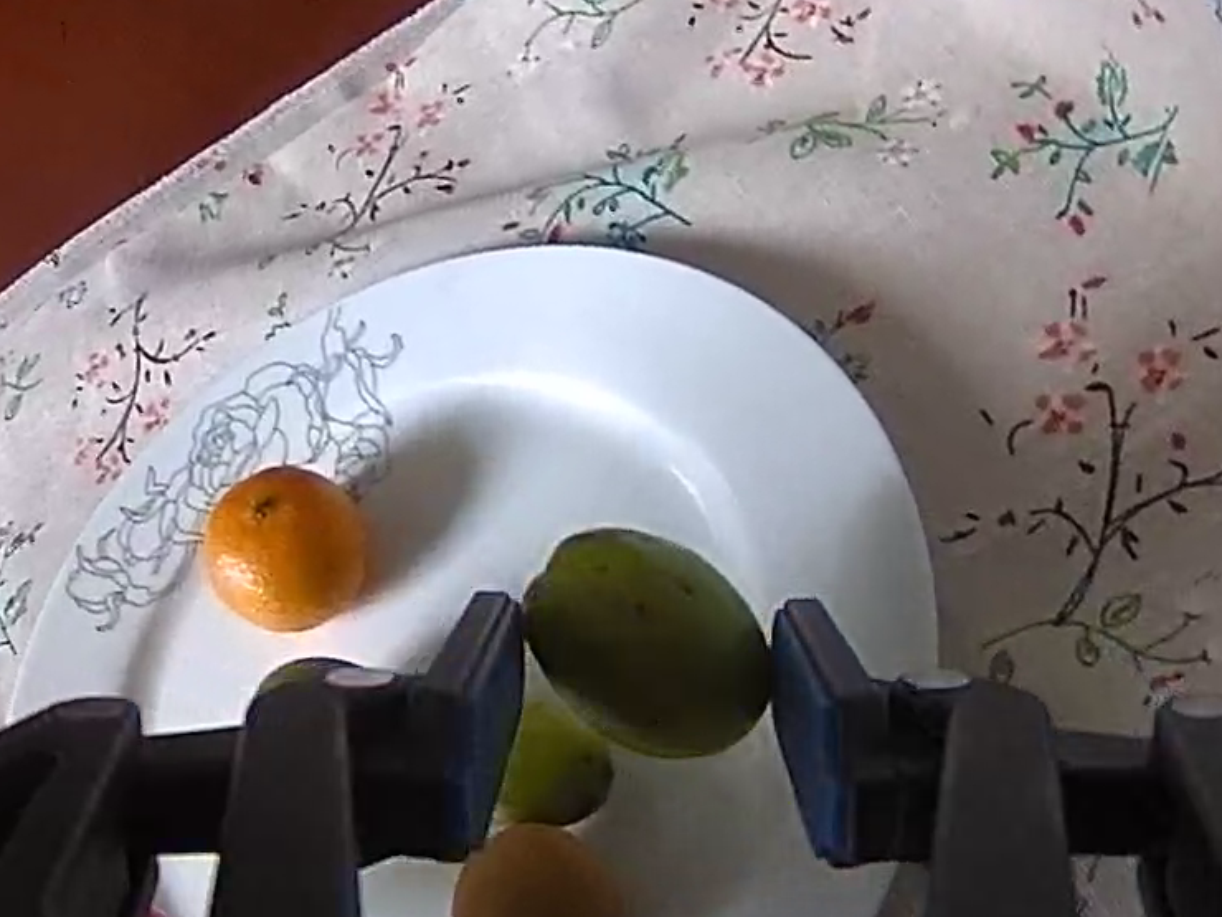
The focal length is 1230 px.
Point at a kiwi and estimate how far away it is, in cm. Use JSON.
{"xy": [539, 896], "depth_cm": 16.7}
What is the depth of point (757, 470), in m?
0.217
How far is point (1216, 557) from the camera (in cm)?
18.2
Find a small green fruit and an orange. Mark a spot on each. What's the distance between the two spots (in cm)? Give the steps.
Small green fruit: at (552, 762), depth ≈ 18.4 cm
Orange: at (284, 547), depth ≈ 22.7 cm
Offset in the image plane ≈ 6.0 cm
Depth offset = 22.7 - 18.4 = 4.3 cm
Total distance = sqrt(offset in the image plane^2 + depth offset^2) = sqrt(6.0^2 + 4.3^2) = 7.4 cm
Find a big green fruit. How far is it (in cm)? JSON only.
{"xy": [646, 641], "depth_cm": 13.6}
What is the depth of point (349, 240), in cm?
30.4
